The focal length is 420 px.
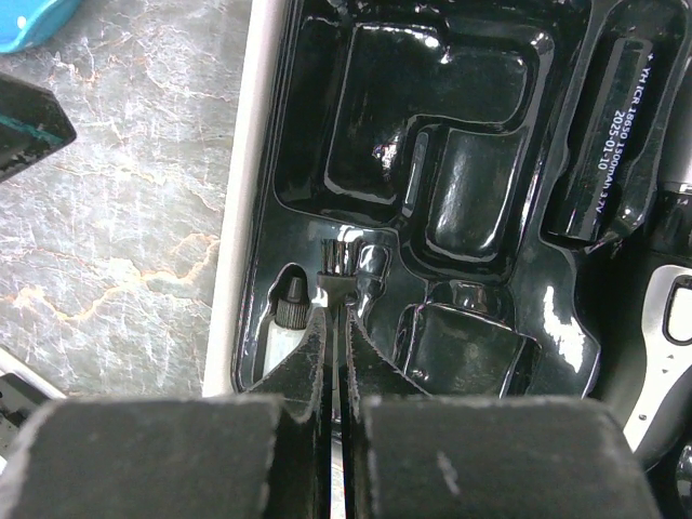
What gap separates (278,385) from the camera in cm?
8.3

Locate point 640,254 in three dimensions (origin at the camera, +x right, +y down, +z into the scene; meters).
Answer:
(0.102, -0.002, 0.144)

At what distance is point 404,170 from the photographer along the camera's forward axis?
0.646ft

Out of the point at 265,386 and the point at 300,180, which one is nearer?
the point at 265,386

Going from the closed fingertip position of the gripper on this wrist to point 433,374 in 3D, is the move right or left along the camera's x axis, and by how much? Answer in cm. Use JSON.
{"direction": "right", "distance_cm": 3.8}

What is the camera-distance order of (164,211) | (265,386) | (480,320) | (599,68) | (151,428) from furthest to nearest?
(164,211) → (480,320) → (599,68) → (265,386) → (151,428)

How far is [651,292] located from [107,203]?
29.6 cm

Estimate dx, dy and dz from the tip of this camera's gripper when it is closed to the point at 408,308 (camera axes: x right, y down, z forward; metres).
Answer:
(0.027, -0.002, 0.018)

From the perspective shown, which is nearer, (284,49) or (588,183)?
(588,183)

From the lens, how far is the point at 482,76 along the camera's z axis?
0.184 metres

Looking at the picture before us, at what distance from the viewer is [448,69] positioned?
188 millimetres

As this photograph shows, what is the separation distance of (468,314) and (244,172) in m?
0.105

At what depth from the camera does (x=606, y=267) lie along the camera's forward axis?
15.0 cm

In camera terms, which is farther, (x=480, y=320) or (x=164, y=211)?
(x=164, y=211)

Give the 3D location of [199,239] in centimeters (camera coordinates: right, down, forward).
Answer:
(-8.8, -1.3, 25.7)

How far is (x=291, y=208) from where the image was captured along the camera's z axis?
6.91 inches

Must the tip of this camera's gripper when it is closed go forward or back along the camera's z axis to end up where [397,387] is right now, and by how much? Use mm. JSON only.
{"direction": "back", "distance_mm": 67}

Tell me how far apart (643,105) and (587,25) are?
0.102 ft

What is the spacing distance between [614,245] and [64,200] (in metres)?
0.322

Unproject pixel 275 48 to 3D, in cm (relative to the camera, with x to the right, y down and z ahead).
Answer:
(-2.7, -8.2, 16.3)

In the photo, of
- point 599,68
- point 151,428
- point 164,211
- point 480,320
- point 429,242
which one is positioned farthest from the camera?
point 164,211

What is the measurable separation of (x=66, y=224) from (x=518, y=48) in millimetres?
297

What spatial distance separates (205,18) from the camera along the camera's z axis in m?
0.232

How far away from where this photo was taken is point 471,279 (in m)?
0.163

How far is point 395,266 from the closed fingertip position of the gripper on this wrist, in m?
0.033

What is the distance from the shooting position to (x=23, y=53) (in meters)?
0.279

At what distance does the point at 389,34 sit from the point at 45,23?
0.208m
